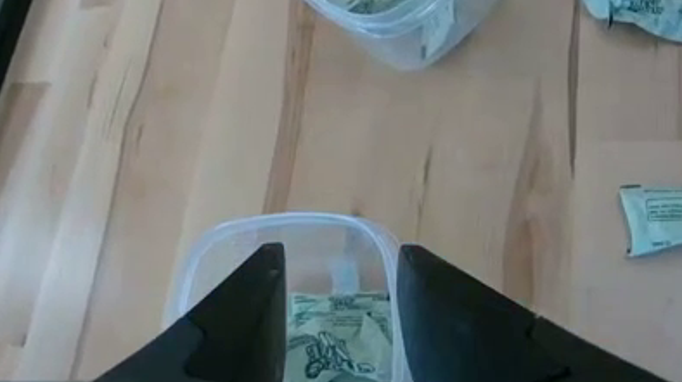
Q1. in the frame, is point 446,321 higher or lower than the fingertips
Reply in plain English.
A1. In the frame, point 446,321 appears lower than the fingertips.

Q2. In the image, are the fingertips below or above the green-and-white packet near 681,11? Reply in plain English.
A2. In the image, the fingertips are below the green-and-white packet near 681,11.

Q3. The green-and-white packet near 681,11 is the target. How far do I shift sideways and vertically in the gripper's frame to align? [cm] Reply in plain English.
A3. To line the gripper up with the green-and-white packet near 681,11 in its own frame, it should move 13.2 centimetres to the right and 4.1 centimetres up.

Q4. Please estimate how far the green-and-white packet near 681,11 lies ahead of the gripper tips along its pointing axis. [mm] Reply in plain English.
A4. For the fingertips to be even with the green-and-white packet near 681,11, the arm must advance 115 millimetres.

